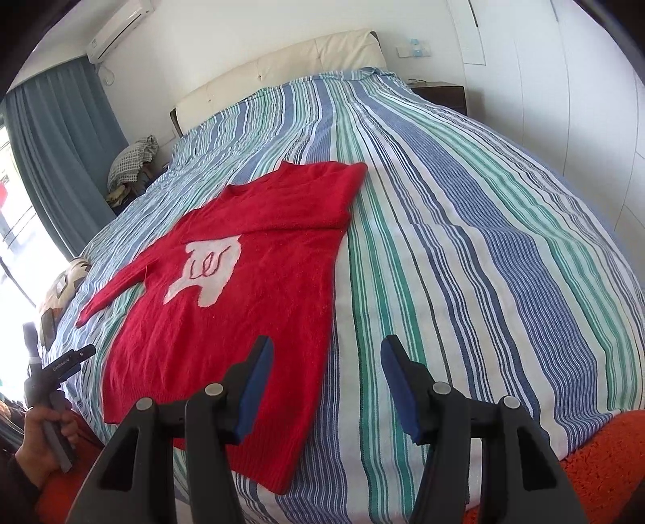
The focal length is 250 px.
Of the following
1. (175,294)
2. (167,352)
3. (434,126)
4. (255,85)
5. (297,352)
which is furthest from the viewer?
(255,85)

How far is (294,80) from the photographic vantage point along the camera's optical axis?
121.3 centimetres

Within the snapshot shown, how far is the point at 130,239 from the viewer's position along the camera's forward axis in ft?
1.987

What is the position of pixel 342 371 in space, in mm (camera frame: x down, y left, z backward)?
(70, -13, -174)

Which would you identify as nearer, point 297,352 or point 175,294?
point 297,352

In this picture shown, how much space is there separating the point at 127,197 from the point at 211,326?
2.424 metres

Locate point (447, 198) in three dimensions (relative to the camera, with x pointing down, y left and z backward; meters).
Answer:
(-0.097, -0.152, -0.269)

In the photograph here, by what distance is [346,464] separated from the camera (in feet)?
0.417

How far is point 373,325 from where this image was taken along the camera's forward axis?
0.192 m

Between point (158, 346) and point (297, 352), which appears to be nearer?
point (297, 352)

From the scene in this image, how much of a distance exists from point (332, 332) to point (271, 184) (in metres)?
0.328

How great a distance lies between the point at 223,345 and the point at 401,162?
0.358 m

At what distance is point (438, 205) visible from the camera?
0.267m

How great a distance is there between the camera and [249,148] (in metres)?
0.917

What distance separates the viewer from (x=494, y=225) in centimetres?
21.6

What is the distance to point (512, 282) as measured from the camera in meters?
0.166

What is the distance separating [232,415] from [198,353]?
17.0 centimetres

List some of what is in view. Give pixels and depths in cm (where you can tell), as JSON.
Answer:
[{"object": "white wall", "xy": [524, 81]}, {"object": "air conditioner", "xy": [120, 24]}, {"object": "padded cream headboard", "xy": [281, 65], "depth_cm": 118.0}, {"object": "dark nightstand", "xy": [443, 94], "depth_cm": 110.8}, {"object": "wide bed", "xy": [463, 210], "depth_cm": 24.7}]
